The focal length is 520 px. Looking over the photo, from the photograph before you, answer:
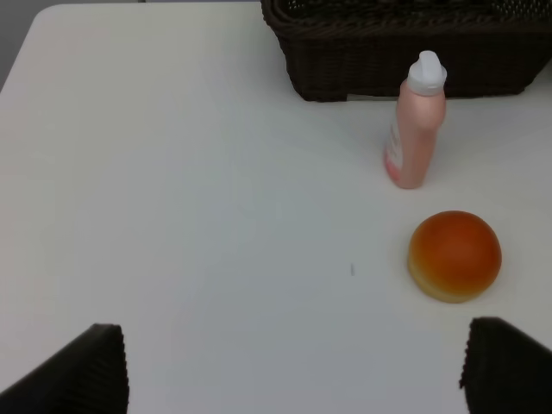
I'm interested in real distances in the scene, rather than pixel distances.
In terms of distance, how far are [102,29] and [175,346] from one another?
39.8 centimetres

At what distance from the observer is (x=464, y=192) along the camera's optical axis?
475 mm

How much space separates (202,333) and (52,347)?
0.366 ft

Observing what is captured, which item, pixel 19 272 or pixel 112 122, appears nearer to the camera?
pixel 19 272

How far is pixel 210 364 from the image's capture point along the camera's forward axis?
0.39 m

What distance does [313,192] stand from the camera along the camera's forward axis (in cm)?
47.6

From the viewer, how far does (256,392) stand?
375 millimetres

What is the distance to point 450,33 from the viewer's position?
435mm

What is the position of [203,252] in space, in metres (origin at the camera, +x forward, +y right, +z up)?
(0.441, -0.060, -0.040)

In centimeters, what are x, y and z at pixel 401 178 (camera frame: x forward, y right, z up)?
(46.9, 11.3, 2.3)

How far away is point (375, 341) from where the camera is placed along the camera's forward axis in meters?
0.40

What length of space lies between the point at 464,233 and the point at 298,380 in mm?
162

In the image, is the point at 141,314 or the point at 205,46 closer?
the point at 141,314

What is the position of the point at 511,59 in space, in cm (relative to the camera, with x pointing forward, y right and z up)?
(48.2, 21.5, 13.1)

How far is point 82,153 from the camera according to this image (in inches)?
19.89

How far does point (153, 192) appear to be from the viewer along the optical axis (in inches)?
18.79

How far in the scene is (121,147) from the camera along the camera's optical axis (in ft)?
1.67

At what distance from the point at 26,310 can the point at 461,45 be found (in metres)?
0.42

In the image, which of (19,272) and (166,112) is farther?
(166,112)

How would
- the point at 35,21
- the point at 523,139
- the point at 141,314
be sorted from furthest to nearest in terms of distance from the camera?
1. the point at 35,21
2. the point at 523,139
3. the point at 141,314

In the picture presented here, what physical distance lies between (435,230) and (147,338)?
0.23m

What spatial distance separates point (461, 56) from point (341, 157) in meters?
0.14

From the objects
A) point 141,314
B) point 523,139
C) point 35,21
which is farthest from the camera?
point 35,21
